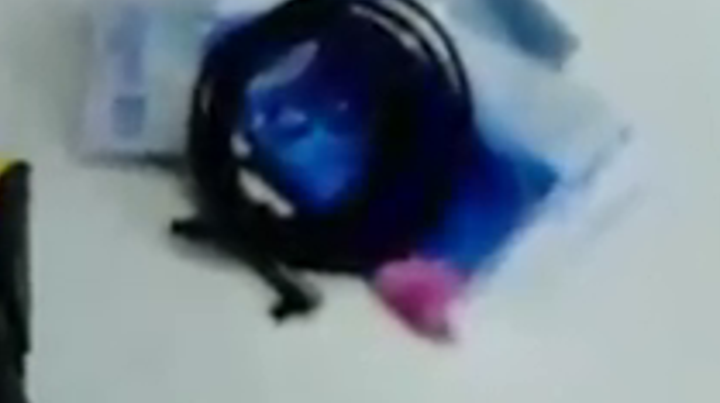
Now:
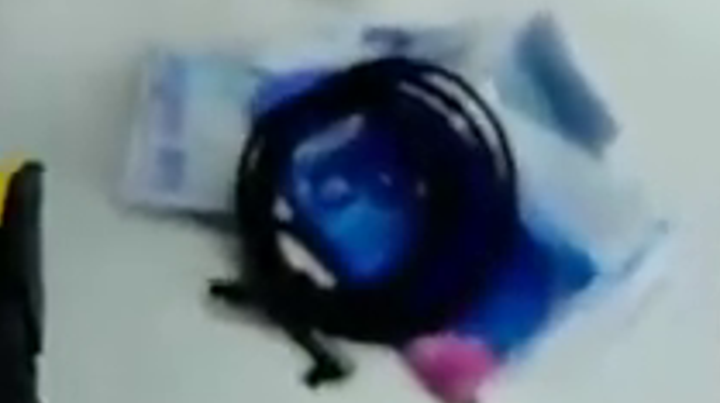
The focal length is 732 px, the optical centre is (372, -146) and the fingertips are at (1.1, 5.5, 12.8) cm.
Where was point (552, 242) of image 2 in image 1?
[510, 152]
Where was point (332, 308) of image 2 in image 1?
[293, 237]
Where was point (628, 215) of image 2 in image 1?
[588, 122]
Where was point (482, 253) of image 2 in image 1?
[440, 171]
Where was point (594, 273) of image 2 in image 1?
[554, 180]
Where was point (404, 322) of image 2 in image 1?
[369, 249]
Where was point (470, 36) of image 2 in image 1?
out of view
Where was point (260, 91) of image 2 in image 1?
[214, 33]
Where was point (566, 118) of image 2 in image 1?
[522, 34]
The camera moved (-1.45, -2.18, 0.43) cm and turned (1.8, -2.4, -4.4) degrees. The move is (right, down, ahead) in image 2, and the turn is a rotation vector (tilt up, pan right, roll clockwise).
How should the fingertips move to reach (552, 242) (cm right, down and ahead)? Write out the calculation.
In image 1: (510, 152)
Lens distortion: too large to triangulate
Depth ≈ 22.2 cm
Right of the camera ≈ 6.2 cm
Down from the camera ≈ 13.5 cm
Offset = (right, down, depth) - fingertips = (6.2, 13.5, 22.2) - (1.1, 5.5, 12.8) = (5.1, 8.0, 9.4) cm
Would closing now pinch that exact spot? no
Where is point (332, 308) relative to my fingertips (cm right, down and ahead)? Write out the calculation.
In image 1: (293, 237)
Lens distortion: too large to triangulate
Depth ≈ 22.6 cm
Right of the camera ≈ -1.4 cm
Down from the camera ≈ 16.3 cm
Offset = (right, down, depth) - fingertips = (-1.4, 16.3, 22.6) - (1.1, 5.5, 12.8) = (-2.5, 10.8, 9.8) cm
Would closing now pinch that exact spot? no
